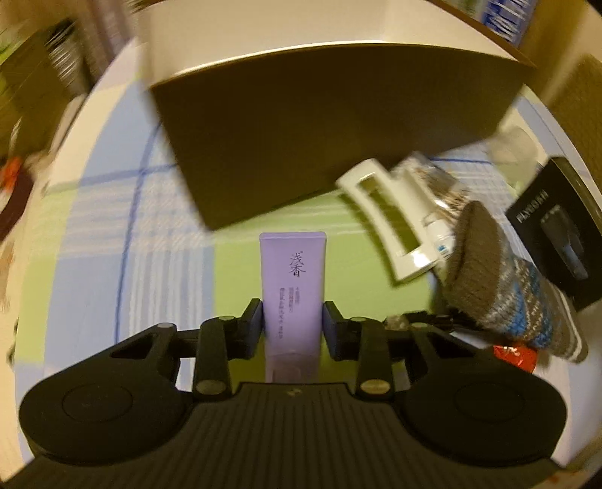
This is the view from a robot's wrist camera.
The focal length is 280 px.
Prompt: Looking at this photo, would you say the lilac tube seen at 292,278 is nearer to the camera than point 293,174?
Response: yes

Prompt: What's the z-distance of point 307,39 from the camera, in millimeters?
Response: Maybe 333 mm.

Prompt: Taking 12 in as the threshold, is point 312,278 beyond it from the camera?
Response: no

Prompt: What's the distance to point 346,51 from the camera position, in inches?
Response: That's 4.2 in.

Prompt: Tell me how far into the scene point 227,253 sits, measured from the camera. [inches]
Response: 7.3 in.

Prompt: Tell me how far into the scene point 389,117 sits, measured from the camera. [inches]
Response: Estimated at 6.6 in.

